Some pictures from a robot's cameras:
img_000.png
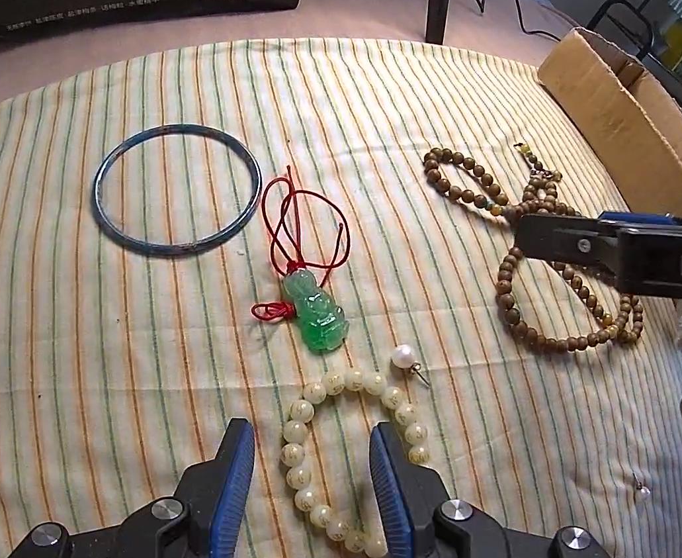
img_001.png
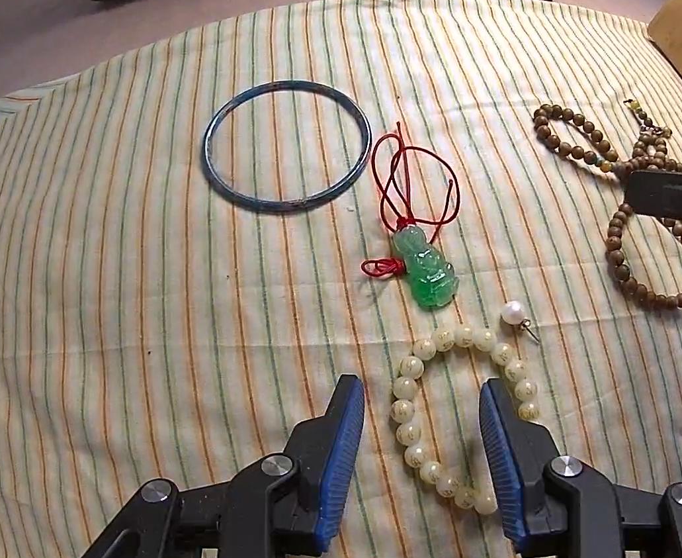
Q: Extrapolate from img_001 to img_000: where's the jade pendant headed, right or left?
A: left
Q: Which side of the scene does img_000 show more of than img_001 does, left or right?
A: right
